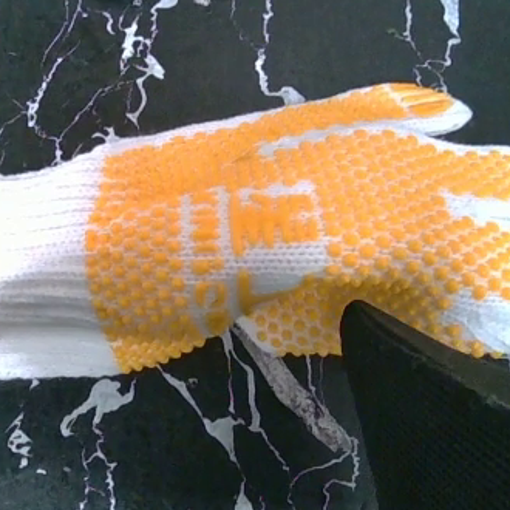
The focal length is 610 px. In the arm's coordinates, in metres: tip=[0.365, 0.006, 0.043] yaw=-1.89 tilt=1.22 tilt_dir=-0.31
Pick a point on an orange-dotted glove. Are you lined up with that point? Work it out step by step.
Orange-dotted glove: at (299, 229)
Spot straight below the gripper: (165, 315)
Offset right in the picture ≈ 0.031 m
Offset up in the picture ≈ 0.017 m
Picture right, in the arm's axes = (cos(yaw), sin(yaw)) = (cos(-1.89), sin(-1.89)) = (-0.314, -0.949)
Picture up, in the arm's axes = (-sin(yaw), cos(yaw)) = (0.949, -0.314)
Move = offset right × picture right + offset up × picture up = 0.031 × (-0.314, -0.949) + 0.017 × (0.949, -0.314) = (0.006, -0.035) m
New position = tip + move = (0.365, 0.006) + (0.006, -0.035) = (0.371, -0.029) m
Distance to move = √(0.006² + (-0.035)²) = 0.036 m
Lined up (within 0.02 m)? 0.036 ≥ 0.02, so no
